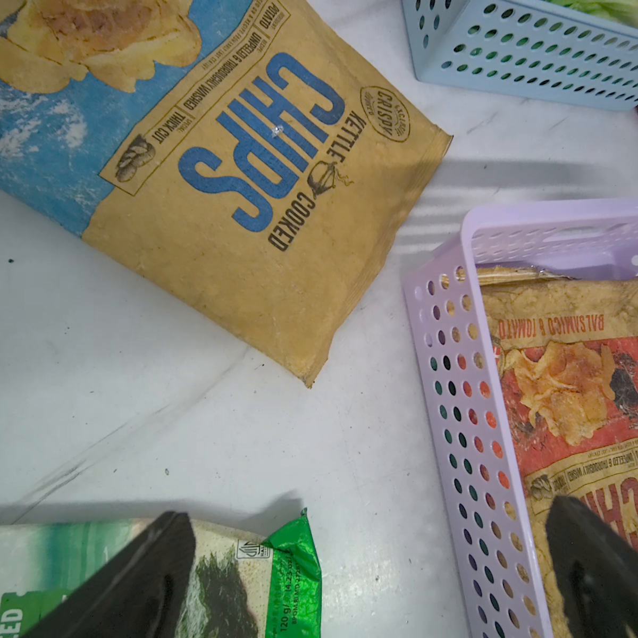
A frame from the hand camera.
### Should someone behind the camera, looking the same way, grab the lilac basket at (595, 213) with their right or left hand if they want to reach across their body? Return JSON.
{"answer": "left"}

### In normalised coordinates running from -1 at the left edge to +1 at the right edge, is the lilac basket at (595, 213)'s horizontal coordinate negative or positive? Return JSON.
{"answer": "positive"}

